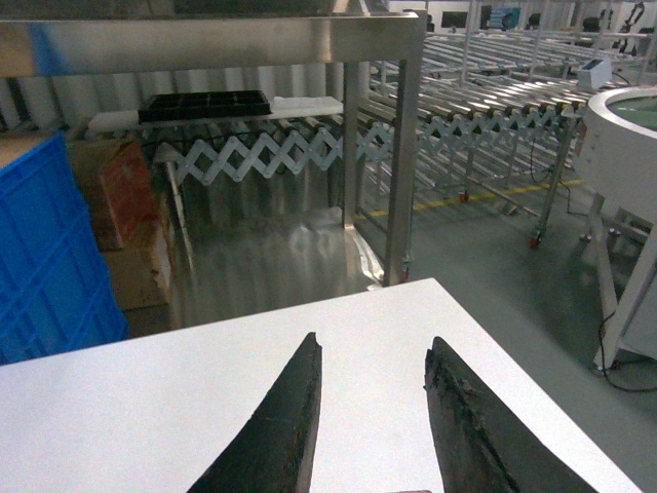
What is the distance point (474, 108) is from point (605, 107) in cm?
50.6

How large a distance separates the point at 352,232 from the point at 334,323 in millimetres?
784

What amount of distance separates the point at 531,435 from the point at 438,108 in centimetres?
198.7

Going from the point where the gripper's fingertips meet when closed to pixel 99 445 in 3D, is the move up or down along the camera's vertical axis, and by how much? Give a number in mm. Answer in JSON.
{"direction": "down", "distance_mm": 176}

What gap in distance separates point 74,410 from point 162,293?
1.776ft

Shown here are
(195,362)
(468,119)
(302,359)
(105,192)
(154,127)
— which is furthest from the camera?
(468,119)

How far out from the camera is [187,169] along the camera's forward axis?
1293mm

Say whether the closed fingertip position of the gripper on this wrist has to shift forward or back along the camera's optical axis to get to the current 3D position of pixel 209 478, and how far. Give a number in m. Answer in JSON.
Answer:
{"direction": "back", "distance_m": 0.037}

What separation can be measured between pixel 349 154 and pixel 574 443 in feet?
3.246

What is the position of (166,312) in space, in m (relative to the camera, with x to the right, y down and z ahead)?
(-0.411, 0.139, 1.012)

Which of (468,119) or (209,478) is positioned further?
(468,119)

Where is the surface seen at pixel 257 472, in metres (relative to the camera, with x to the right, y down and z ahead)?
(-0.011, 0.032, 0.061)

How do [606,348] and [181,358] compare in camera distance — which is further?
[606,348]

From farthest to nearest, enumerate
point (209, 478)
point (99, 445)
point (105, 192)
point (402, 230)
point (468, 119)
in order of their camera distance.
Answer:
point (468, 119) > point (402, 230) > point (105, 192) > point (99, 445) > point (209, 478)

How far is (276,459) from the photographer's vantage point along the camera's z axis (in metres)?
0.063

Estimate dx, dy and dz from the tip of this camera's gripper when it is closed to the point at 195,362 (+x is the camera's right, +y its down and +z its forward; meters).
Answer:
(-0.188, 0.114, 0.432)

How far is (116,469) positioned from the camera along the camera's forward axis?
0.409 meters

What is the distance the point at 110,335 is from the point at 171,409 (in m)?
0.450

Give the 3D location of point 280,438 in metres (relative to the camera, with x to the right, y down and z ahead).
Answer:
(-0.009, 0.030, 0.067)

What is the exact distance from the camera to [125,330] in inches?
36.39

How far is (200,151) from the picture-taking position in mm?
1280

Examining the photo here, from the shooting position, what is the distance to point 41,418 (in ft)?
1.514

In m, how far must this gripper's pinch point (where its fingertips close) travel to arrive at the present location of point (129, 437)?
0.442

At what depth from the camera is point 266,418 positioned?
7.1cm

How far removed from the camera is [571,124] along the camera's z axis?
2003mm

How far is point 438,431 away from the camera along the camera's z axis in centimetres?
8.5

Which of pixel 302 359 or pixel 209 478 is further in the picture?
pixel 302 359
